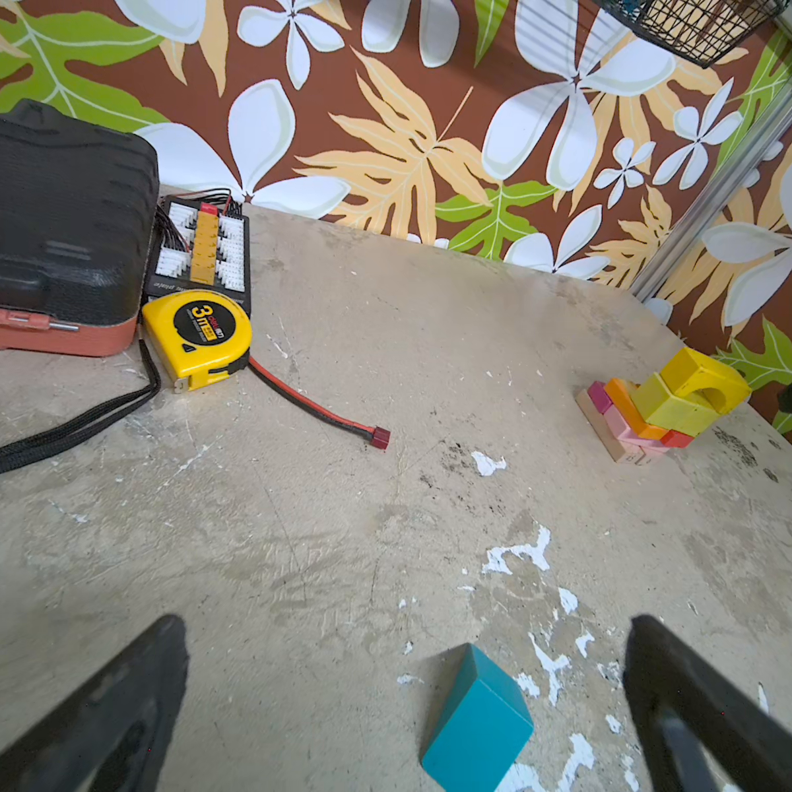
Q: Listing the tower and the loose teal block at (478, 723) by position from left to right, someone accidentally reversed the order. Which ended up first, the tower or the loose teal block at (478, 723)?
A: the tower
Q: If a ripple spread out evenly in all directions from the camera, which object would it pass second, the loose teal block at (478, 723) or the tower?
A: the tower
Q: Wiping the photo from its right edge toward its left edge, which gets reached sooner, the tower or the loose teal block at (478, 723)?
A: the tower
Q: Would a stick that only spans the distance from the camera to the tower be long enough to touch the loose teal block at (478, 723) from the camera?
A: yes
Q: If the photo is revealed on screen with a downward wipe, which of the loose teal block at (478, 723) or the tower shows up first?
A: the tower
